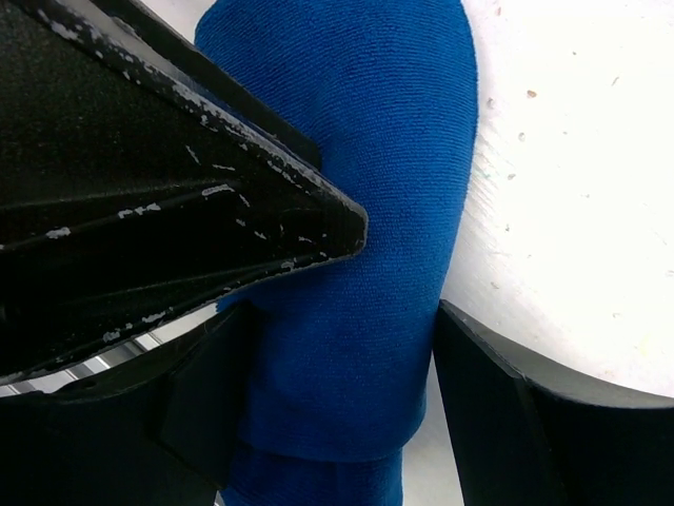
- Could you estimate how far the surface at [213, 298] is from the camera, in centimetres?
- 8.8 cm from the camera.
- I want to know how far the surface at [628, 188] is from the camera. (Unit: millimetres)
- I'd say 157 mm.
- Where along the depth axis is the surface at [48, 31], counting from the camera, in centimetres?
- Looks like 5.4 cm.
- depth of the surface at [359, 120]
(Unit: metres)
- 0.119 m.
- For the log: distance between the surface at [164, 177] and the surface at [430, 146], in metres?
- Straight line: 0.077 m.
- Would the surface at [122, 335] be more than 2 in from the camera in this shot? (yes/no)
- Yes
